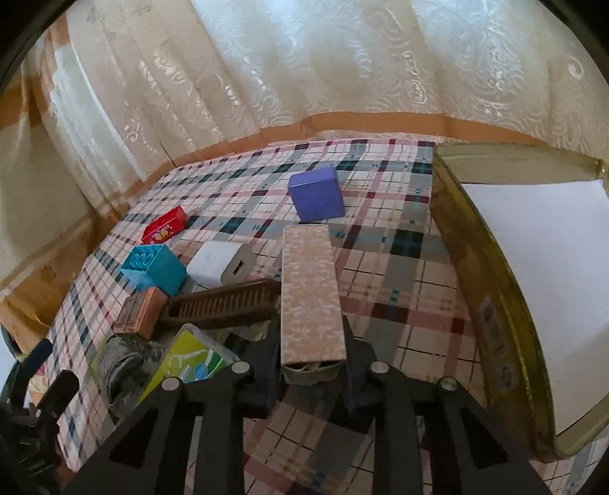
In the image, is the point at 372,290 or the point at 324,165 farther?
the point at 324,165

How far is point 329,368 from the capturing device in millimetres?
83

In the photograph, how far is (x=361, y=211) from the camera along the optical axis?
0.19m

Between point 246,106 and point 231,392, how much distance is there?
1.257 ft

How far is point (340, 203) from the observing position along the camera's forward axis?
0.18 m

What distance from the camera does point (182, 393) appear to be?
60mm

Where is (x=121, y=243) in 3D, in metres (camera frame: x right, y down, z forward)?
(-0.342, -0.036, 0.330)

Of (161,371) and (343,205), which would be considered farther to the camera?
(343,205)

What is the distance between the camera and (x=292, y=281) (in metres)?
0.10

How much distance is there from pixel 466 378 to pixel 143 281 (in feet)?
0.80

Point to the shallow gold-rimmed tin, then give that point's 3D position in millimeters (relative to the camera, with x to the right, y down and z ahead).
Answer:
[456,243], at (91, -11, 121)

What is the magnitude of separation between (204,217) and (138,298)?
136 mm

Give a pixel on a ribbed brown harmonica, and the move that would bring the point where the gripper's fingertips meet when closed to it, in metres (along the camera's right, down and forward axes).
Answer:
(224, 302), offset (-0.057, -0.009, 0.021)

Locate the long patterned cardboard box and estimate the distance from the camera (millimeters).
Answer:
[312,293], 100 millimeters

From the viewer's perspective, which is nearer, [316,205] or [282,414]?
[282,414]

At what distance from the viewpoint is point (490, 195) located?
0.471 feet

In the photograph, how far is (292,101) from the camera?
0.924 feet

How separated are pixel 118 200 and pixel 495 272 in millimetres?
1136

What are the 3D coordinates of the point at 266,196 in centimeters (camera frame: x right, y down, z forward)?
(-4.5, -7.2, 24.7)

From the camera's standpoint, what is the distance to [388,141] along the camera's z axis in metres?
0.25
